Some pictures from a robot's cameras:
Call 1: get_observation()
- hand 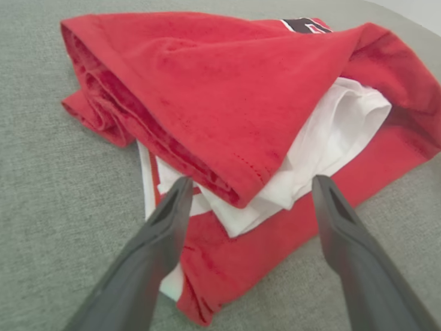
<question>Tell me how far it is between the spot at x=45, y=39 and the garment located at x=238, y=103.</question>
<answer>approx. 15.0 centimetres</answer>
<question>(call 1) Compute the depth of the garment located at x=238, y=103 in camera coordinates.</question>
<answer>approx. 14.6 centimetres</answer>
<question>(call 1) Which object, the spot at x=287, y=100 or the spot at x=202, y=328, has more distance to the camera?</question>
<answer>the spot at x=287, y=100</answer>
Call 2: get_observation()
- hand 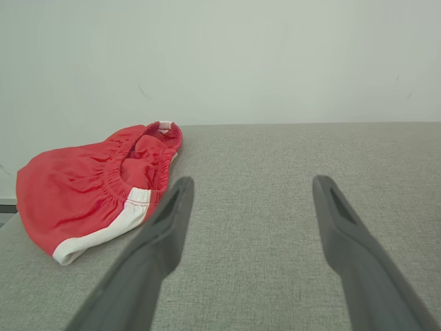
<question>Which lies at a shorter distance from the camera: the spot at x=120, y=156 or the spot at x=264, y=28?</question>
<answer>the spot at x=120, y=156</answer>
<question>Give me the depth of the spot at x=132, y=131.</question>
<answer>approx. 44.5 centimetres</answer>
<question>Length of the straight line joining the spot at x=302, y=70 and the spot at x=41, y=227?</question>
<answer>approx. 53.2 centimetres</answer>
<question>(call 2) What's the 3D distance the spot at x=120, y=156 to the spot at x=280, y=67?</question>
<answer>approx. 39.1 centimetres</answer>
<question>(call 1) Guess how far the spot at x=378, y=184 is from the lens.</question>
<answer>approx. 18.1 centimetres</answer>
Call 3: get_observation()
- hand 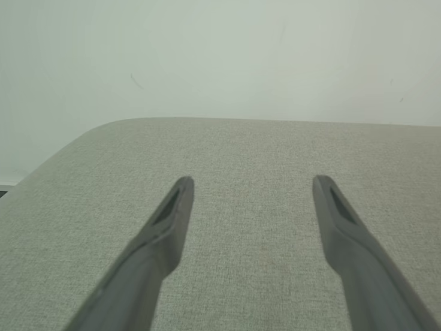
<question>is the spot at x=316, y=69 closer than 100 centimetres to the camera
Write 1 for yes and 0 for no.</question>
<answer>1</answer>
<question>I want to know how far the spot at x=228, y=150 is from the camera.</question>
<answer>approx. 38.9 centimetres</answer>
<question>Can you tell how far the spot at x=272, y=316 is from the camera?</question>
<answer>approx. 19.6 centimetres</answer>
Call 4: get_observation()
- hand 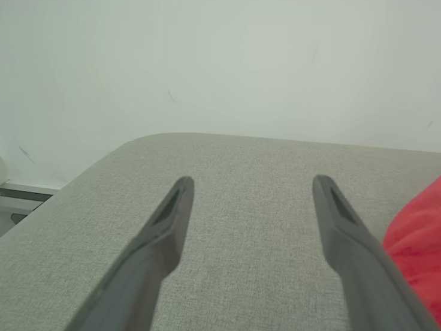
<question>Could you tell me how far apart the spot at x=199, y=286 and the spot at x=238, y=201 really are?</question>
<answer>approx. 11.7 centimetres</answer>
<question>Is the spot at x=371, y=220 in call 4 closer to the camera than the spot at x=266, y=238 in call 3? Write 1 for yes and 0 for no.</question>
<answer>0</answer>
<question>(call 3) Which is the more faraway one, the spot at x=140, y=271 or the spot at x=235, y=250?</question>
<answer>the spot at x=235, y=250</answer>
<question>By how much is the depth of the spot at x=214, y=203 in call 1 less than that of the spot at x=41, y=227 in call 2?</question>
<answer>15.0 centimetres</answer>
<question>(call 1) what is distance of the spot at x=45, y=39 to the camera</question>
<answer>approx. 20.7 centimetres</answer>
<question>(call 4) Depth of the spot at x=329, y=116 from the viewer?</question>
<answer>approx. 63.9 centimetres</answer>
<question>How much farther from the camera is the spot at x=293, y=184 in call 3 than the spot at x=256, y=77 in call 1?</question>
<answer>15.3 centimetres</answer>
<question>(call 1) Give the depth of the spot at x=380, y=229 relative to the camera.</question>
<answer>approx. 16.2 centimetres</answer>
